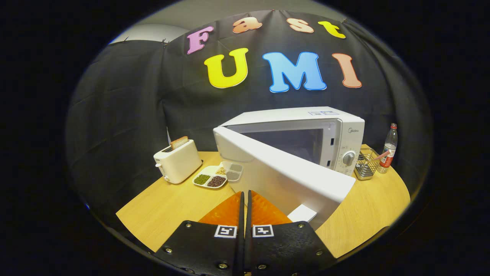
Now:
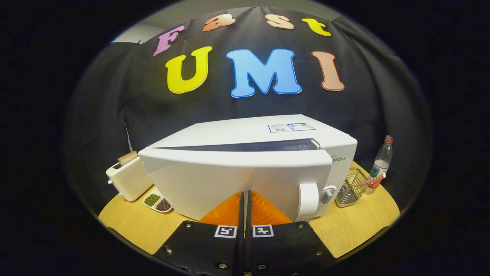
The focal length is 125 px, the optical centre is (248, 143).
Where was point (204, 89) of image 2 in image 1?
[243, 85]
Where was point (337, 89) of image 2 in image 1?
[355, 87]
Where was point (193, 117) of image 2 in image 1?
[237, 108]
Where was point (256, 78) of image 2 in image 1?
[289, 76]
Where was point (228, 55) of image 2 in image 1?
[264, 57]
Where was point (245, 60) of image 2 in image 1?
[279, 62]
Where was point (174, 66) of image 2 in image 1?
[213, 64]
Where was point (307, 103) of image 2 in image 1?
[332, 98]
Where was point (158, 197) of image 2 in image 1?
[208, 177]
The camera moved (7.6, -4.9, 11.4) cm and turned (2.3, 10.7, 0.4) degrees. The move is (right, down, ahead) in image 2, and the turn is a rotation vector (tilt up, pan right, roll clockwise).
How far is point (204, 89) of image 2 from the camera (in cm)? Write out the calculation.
In image 1: (243, 85)
Lens distortion: too large to triangulate
Depth by eye ≈ 53.9 cm
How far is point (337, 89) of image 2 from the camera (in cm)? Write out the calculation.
In image 1: (355, 87)
Lens distortion: too large to triangulate
Depth by eye ≈ 46.8 cm
